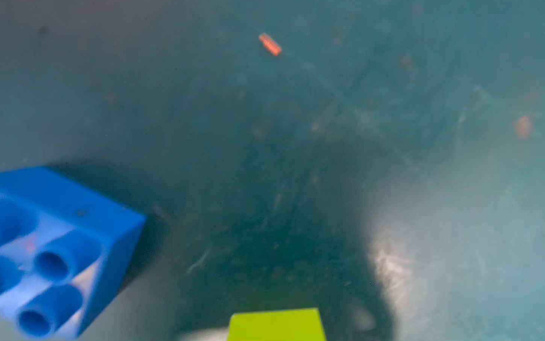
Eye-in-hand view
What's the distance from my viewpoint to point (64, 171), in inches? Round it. Approx. 3 in.
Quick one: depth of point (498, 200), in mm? Approx. 79 mm.
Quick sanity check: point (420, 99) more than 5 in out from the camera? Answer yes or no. No.
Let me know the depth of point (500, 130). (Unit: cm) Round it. Approx. 7 cm.
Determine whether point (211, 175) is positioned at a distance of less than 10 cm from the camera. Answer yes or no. Yes.
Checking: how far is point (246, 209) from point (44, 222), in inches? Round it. Approx. 2 in.
